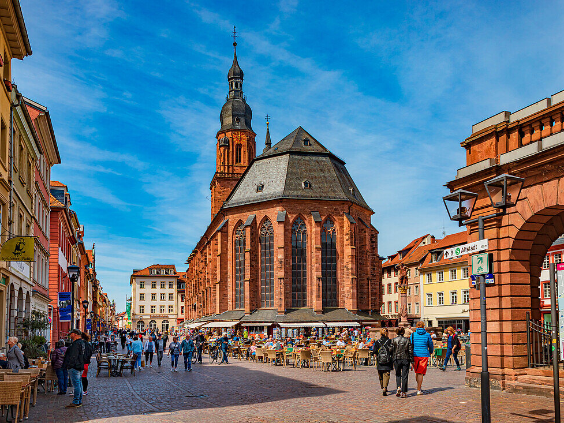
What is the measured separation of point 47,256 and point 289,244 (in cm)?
2427

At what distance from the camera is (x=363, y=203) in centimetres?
6213

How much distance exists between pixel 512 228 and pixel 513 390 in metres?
3.89

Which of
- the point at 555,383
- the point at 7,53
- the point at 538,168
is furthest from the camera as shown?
the point at 7,53

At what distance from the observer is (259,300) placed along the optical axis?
2224 inches

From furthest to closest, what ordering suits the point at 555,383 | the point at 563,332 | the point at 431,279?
the point at 431,279, the point at 563,332, the point at 555,383

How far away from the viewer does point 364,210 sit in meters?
60.9

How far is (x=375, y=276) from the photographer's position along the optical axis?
2322 inches

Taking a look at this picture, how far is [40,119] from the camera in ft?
101

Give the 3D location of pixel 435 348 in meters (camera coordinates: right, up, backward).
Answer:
(6.52, -5.81, -25.96)

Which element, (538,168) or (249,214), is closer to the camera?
(538,168)

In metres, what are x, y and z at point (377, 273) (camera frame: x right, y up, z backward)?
(9.32, -6.01, -59.44)

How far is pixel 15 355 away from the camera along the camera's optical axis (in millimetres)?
15763

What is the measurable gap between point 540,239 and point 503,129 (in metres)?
3.02

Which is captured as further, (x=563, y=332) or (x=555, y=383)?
(x=563, y=332)

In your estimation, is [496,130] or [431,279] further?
[431,279]

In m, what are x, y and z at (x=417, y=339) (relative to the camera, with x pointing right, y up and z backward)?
(3.40, -3.20, -15.31)

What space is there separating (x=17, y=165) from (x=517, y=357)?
19.1 meters

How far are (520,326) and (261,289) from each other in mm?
42520

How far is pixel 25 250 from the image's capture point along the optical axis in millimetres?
18559

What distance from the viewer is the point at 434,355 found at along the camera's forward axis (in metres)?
25.7

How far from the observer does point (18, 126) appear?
23.6 metres

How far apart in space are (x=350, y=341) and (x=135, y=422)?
29.0 metres
